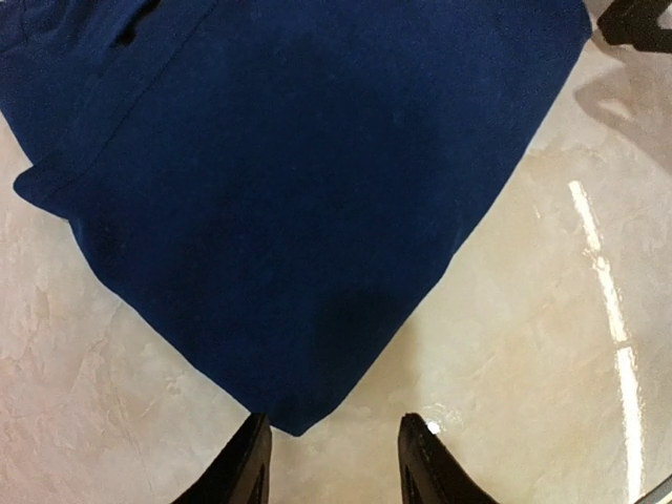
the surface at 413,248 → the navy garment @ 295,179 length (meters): 0.052
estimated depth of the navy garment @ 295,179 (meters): 0.137
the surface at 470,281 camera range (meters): 0.141
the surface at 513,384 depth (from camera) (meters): 0.136
